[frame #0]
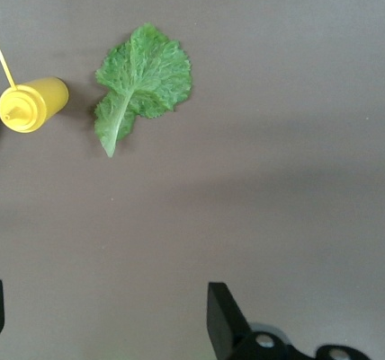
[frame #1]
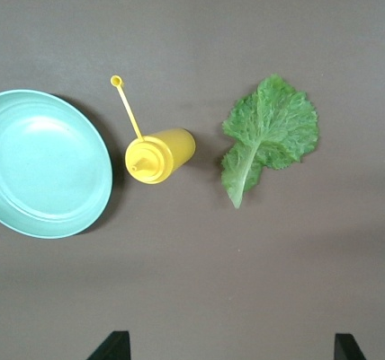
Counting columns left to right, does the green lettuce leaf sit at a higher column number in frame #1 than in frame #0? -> yes
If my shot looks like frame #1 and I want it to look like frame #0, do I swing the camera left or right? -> right
